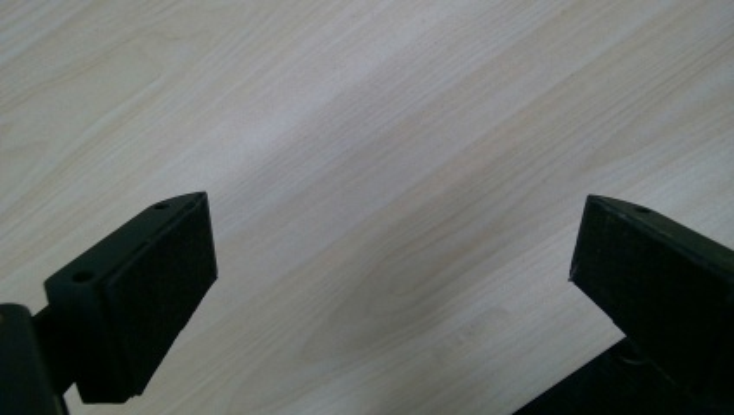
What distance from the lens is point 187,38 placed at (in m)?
0.19

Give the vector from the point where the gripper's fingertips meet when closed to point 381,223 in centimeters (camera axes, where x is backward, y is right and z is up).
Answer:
(-6.4, -0.3, -0.6)

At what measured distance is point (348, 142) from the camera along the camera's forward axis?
181mm

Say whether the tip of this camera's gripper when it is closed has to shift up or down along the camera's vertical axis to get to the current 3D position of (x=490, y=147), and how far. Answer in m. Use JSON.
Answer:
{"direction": "up", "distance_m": 0.030}

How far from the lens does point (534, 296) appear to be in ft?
0.55

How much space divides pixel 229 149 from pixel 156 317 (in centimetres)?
12.9

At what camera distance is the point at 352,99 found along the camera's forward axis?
0.18m

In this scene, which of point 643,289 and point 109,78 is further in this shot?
point 109,78

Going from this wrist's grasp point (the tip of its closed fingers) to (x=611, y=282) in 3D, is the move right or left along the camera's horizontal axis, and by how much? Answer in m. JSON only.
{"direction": "right", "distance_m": 0.046}

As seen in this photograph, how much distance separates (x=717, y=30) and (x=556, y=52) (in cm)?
7.1

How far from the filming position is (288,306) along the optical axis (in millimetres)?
176

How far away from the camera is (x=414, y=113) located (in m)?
0.18

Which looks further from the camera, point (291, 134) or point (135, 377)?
point (291, 134)

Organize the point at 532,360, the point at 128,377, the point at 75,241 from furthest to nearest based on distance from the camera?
the point at 75,241 > the point at 532,360 > the point at 128,377

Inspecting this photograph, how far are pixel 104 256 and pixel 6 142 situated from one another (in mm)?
203

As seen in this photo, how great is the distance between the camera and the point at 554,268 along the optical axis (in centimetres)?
16.7

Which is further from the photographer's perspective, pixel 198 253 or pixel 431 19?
pixel 431 19

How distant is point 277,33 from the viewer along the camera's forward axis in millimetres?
190

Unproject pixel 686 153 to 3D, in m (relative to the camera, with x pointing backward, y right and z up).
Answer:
(-0.167, 0.143, 0.025)

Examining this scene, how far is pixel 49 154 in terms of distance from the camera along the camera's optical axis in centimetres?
19.5

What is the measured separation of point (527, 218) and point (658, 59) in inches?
3.78

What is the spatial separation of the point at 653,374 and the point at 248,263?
0.609 feet

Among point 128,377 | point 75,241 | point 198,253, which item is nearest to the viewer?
point 128,377

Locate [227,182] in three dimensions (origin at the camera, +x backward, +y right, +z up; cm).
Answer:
(-18.4, -6.9, 1.3)

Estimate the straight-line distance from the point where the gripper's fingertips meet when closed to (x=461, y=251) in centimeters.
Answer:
7.1

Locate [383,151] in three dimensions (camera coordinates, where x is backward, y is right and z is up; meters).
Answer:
(-0.179, 0.008, 0.027)

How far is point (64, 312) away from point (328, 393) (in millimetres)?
135
